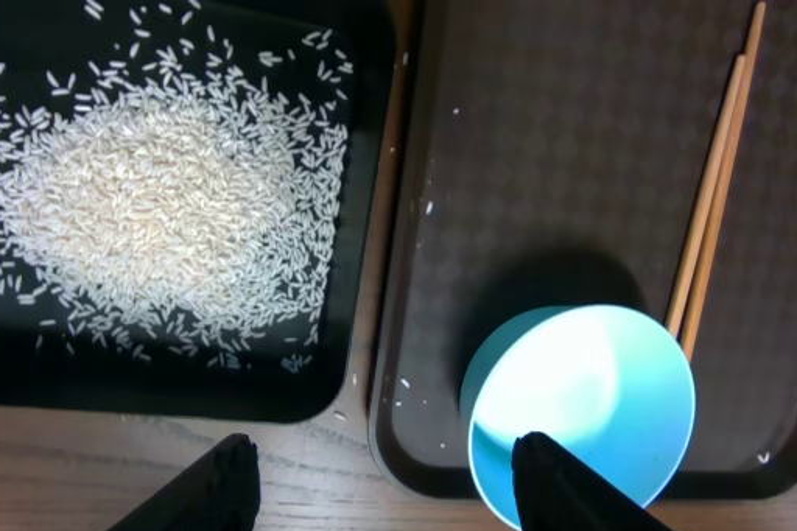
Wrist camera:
Tell me the gap between the fingertips and the black tray near <41, 36>.
(1) 6 centimeters (2) 23 centimeters (3) 11 centimeters
(2) 23 centimeters
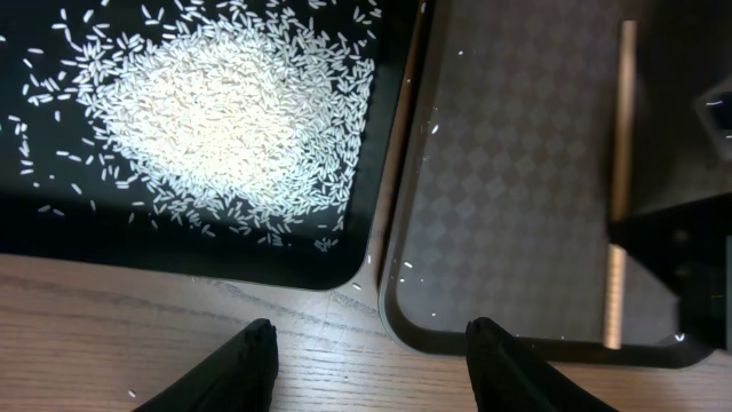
Tell me the gap between the fingertips and the black tray near <89, 236>.
(1) 20 centimeters (2) 44 centimeters
(1) 20 centimeters
